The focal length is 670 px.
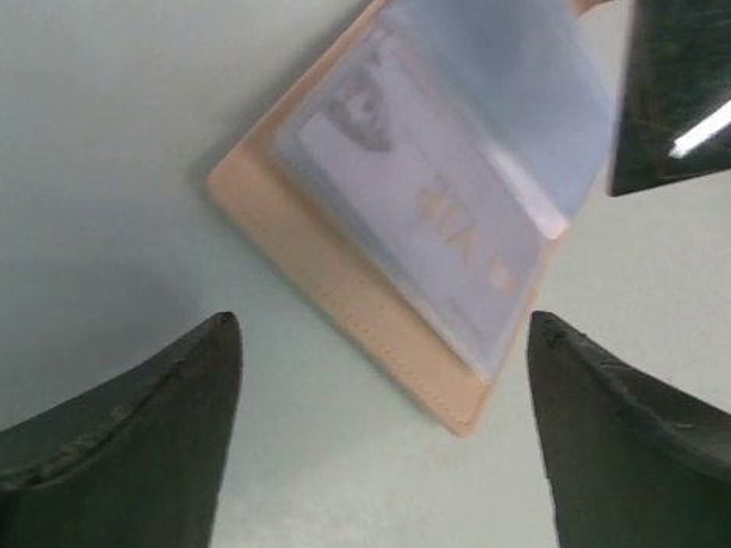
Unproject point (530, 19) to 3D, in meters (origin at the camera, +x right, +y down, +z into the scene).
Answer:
(0.061, -0.094, 0.241)

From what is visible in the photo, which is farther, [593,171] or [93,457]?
[593,171]

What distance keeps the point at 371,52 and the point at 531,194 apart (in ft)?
0.242

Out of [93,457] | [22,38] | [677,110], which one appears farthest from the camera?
[677,110]

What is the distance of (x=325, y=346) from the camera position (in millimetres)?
178

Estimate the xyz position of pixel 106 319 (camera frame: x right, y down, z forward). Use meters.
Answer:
(-0.056, 0.010, 0.146)

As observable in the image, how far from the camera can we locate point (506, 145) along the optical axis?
22.1 cm

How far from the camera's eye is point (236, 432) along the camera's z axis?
16.1cm

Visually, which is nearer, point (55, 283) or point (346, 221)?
point (55, 283)

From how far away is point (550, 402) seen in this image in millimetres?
127

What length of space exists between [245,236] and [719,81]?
0.129m

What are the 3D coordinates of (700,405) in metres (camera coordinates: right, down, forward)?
(0.047, 0.019, 0.092)

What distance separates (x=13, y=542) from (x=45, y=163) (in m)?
0.098

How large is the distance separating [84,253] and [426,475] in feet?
0.368

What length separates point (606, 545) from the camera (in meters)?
0.096

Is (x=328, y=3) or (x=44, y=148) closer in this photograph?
(x=44, y=148)

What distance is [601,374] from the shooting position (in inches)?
4.10

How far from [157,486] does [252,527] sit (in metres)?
0.070

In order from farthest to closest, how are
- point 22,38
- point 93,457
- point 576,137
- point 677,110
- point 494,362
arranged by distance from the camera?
1. point 576,137
2. point 494,362
3. point 677,110
4. point 22,38
5. point 93,457

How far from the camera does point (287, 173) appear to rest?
17.5 cm

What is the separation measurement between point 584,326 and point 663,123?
0.307 feet

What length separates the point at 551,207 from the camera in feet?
0.753

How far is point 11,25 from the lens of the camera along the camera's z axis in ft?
0.456
